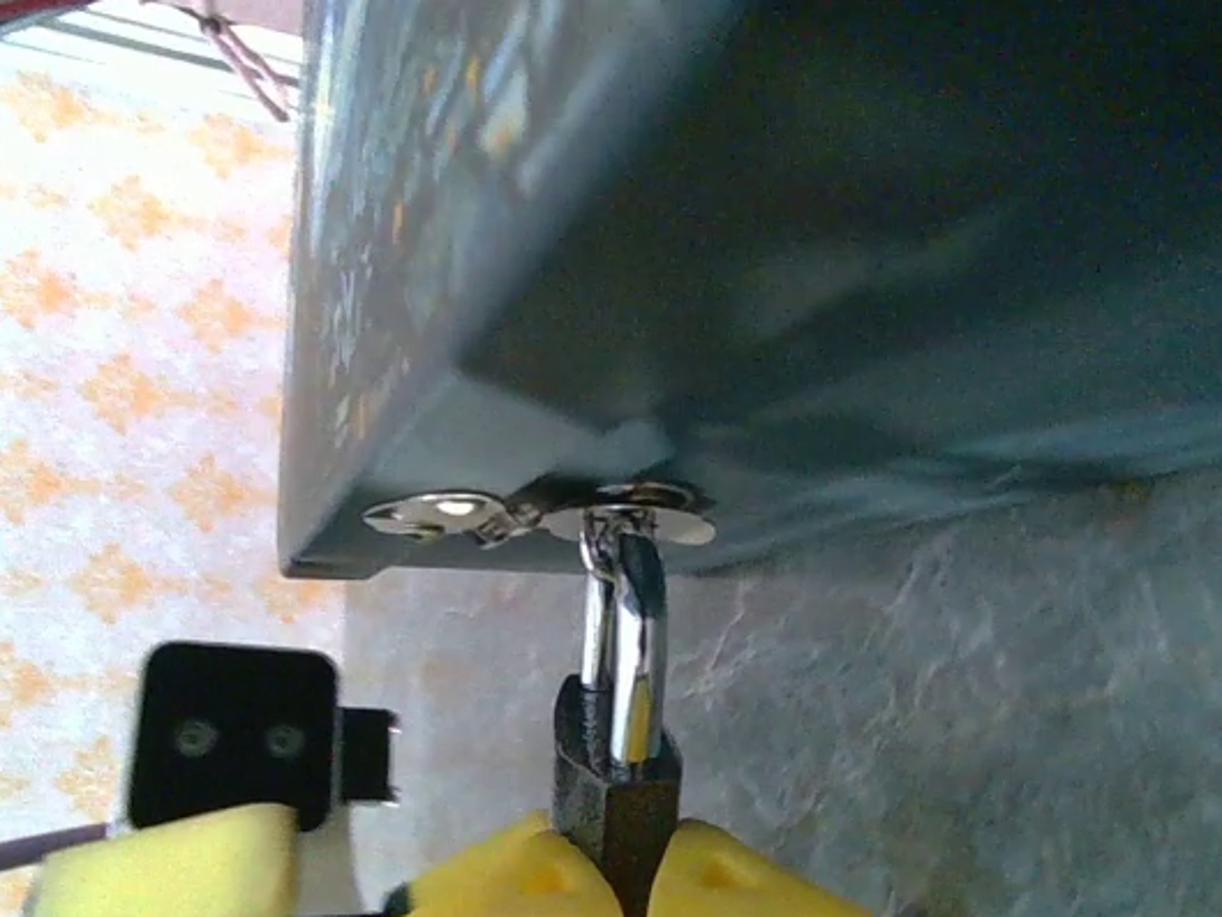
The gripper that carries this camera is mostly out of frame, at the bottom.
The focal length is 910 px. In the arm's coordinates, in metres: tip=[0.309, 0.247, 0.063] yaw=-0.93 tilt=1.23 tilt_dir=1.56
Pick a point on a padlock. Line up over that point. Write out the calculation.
Padlock: at (599, 781)
Where the gripper would land: (986, 846)
Offset right in the picture ~ 0.006 m (as if seen from straight overhead; perspective puts the point's pixel left of the landing spot)
Offset up in the picture ~ 0.011 m
Picture right, in the arm's axes = (cos(yaw), sin(yaw)) = (cos(-0.93), sin(-0.93)) = (0.598, -0.802)
Picture up, in the arm's axes = (-sin(yaw), cos(yaw)) = (0.802, 0.598)
Move = offset right * picture right + offset up * picture up = 0.006 * (0.598, -0.802) + 0.011 * (0.802, 0.598) = (0.012, 0.002) m
Goal = tip + move = (0.309, 0.247) + (0.012, 0.002) = (0.321, 0.249) m
Distance to move = sqrt(0.012**2 + 0.002**2) = 0.012 m
Lined up before the move (within 0.02 m)? 0.012 < 0.02, so yes
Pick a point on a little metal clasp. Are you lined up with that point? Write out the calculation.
Little metal clasp: at (645, 509)
Where the gripper would land: (986, 846)
Offset right in the picture ~ 0.006 m (as if seen from straight overhead; perspective puts the point's pixel left of the landing spot)
Offset up in the picture ~ 0.038 m
Picture right, in the arm's axes = (cos(yaw), sin(yaw)) = (cos(-0.93), sin(-0.93)) = (0.598, -0.802)
Picture up, in the arm's axes = (-sin(yaw), cos(yaw)) = (0.802, 0.598)
Move = offset right * picture right + offset up * picture up = 0.006 * (0.598, -0.802) + 0.038 * (0.802, 0.598) = (0.034, 0.018) m
Goal = tip + move = (0.309, 0.247) + (0.034, 0.018) = (0.343, 0.265) m
Distance to move = sqrt(0.034**2 + 0.018**2) = 0.038 m
Lined up (within 0.02 m)? 0.038 >= 0.02, so no
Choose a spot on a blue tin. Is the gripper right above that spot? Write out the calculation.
Blue tin: at (934, 227)
Where the gripper would land: (986, 846)
Offset right in the picture ~ 0.057 m (as if seen from straight overhead; perspective puts the point's pixel left of the landing spot)
Offset up in the picture ~ 0.043 m
Picture right, in the arm's axes = (cos(yaw), sin(yaw)) = (cos(-0.93), sin(-0.93)) = (0.598, -0.802)
Picture up, in the arm's axes = (-sin(yaw), cos(yaw)) = (0.802, 0.598)
Move = offset right * picture right + offset up * picture up = 0.057 * (0.598, -0.802) + 0.043 * (0.802, 0.598) = (0.069, -0.020) m
Goal = tip + move = (0.309, 0.247) + (0.069, -0.020) = (0.378, 0.227) m
Distance to move = sqrt(0.069**2 + (-0.020)**2) = 0.072 m
Lined up (within 0.02 m)? 0.072 >= 0.02, so no
